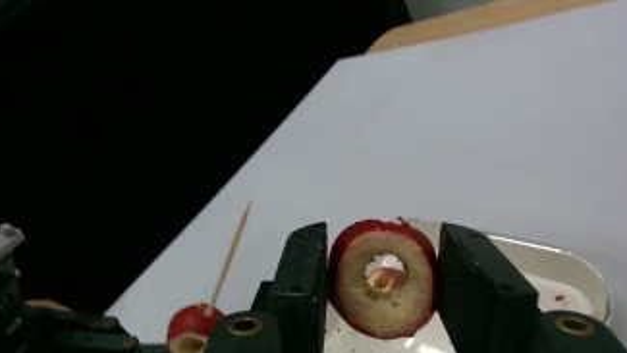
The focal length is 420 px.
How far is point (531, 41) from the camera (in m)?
0.353
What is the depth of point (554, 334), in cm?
6.7
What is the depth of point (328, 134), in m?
0.481
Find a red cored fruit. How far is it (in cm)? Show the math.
Pixel: (388, 244)
Opposite edges: (381, 220), (381, 338)
Apparent size = 338 − 220 = 118 px
Physical size ≈ 2.6 cm
Distance from the camera = focal length × physical size / apparent size = 420 × 2.6 / 118 = 9.3 cm
